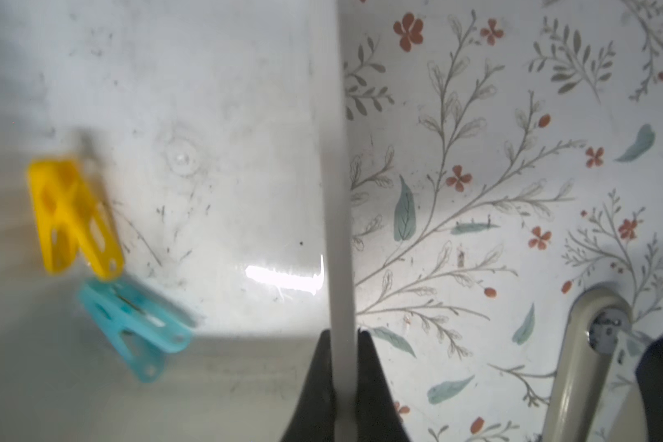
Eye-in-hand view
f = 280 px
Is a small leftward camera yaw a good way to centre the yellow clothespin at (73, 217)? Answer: yes
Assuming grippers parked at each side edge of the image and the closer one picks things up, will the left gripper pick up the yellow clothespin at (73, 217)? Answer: yes
